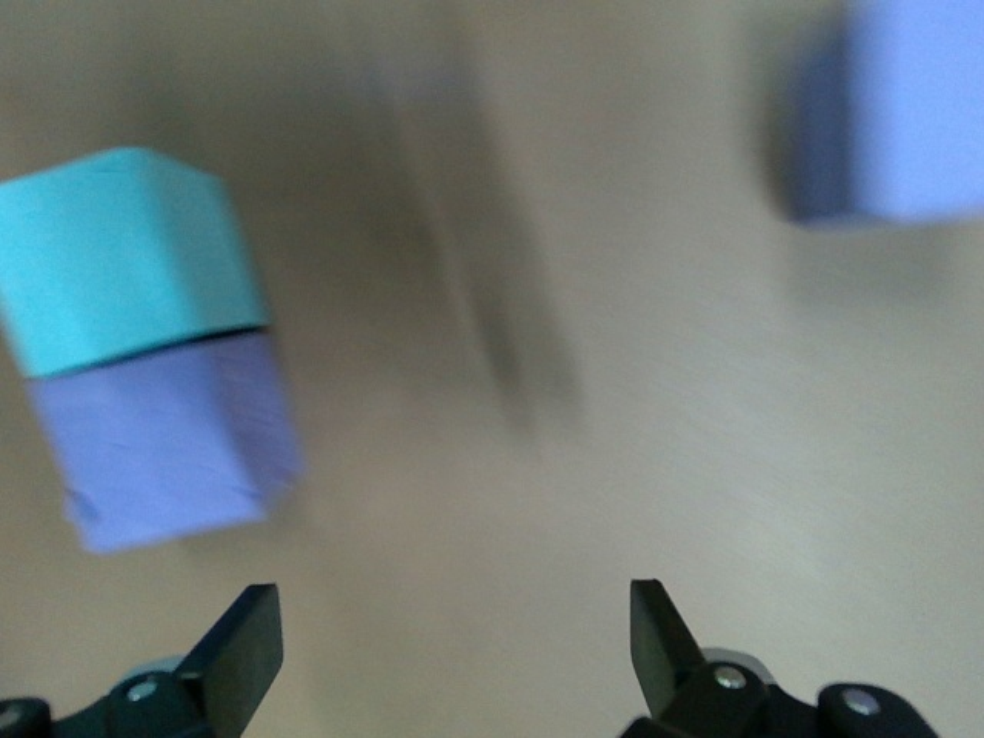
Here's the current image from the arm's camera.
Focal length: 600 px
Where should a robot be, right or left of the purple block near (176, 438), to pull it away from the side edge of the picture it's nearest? right
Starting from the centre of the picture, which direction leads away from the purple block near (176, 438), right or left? right
